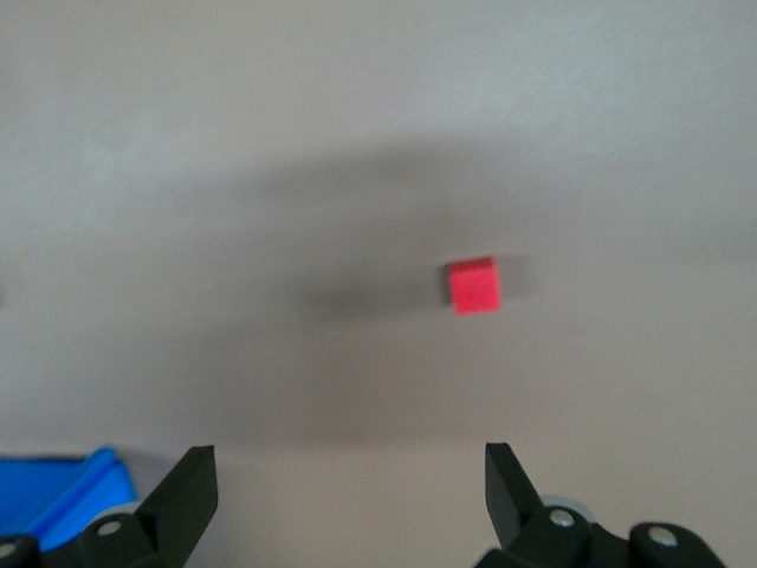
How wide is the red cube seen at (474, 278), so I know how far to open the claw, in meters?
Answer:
0.036
